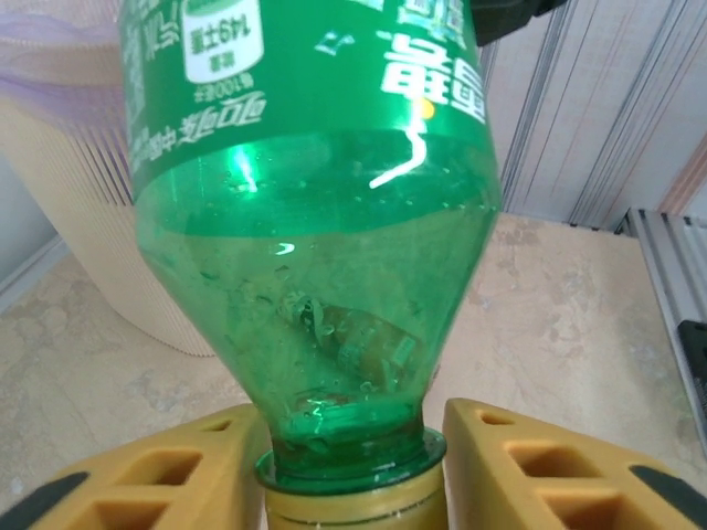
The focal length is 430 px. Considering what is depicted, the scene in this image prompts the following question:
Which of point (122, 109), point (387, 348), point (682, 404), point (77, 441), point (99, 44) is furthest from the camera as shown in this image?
point (682, 404)

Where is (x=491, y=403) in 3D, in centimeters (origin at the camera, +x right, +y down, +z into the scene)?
(13.3, 13.2, 40.1)

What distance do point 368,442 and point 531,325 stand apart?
0.453 m

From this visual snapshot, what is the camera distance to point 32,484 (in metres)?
0.342

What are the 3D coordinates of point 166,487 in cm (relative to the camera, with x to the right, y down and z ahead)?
(-2.6, 3.2, 6.0)

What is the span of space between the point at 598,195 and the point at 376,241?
2.237 ft

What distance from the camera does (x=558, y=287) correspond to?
20.03 inches

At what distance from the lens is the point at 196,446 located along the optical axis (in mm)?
72

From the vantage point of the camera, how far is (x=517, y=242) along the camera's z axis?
56.5cm

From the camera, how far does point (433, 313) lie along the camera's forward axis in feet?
0.211

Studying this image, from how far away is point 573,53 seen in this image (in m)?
0.515

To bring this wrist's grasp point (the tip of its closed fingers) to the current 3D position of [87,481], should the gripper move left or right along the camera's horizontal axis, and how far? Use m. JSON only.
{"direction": "left", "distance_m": 0.039}

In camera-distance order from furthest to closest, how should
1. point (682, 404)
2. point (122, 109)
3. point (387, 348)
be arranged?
point (682, 404)
point (122, 109)
point (387, 348)

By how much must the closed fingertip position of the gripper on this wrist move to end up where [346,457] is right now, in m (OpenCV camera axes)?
(-0.001, -0.006, -0.032)

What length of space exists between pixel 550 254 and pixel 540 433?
1.732ft

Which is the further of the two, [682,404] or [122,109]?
[682,404]

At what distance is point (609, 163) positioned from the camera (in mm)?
591

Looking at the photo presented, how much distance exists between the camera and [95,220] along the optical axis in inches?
11.37

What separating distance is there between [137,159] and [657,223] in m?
0.711

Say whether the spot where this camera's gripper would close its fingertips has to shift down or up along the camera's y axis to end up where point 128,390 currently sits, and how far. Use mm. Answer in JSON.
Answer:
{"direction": "down", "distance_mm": 86}

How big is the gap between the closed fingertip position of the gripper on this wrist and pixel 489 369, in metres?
0.368

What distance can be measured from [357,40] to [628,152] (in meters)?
0.654

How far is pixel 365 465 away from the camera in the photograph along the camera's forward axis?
0.062 metres

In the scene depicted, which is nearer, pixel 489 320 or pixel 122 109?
pixel 122 109

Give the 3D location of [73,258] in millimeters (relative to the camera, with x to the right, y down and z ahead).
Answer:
(-339, -4, 525)

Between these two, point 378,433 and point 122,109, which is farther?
point 122,109

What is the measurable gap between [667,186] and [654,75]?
16.2 cm
